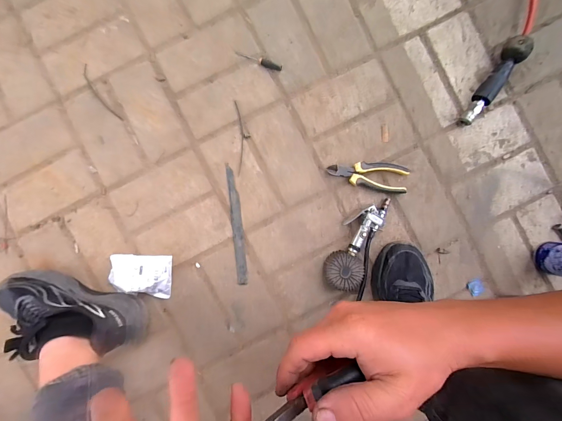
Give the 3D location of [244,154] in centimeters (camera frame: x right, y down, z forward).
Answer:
(-7.1, -10.9, 53.7)

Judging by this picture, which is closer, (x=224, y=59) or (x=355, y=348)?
(x=355, y=348)

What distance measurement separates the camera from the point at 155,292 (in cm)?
53.0

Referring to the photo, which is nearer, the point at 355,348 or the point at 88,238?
the point at 355,348

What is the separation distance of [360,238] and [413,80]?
32.3cm

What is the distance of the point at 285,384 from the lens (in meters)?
0.197

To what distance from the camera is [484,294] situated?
53.7 centimetres

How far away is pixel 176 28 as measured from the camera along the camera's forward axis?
0.534 metres

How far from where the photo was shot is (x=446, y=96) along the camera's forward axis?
529 millimetres

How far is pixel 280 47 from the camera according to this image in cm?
53.4

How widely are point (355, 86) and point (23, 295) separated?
27.82 inches

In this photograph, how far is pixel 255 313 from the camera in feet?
1.791

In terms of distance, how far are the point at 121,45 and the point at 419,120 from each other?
23.41 inches

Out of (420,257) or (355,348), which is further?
(420,257)

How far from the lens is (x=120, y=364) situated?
51.8cm

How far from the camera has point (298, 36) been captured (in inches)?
20.85

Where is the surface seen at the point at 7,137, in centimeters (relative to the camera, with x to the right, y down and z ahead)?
(-53.5, -14.3, 53.9)

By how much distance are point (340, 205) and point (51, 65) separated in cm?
62.6

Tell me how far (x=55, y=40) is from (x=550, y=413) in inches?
33.55

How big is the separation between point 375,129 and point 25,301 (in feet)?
2.261

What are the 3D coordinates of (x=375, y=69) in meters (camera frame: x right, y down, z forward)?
(0.183, -0.274, 0.535)
